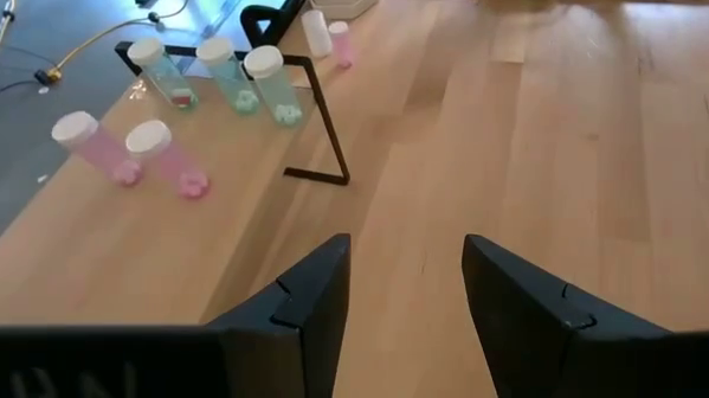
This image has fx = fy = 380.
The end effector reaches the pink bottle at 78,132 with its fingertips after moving 211 millimeters left, 3 millimeters up and 159 millimeters forward.
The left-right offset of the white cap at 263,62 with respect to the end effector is 89 millimeters left.
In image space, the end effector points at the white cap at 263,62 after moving up.
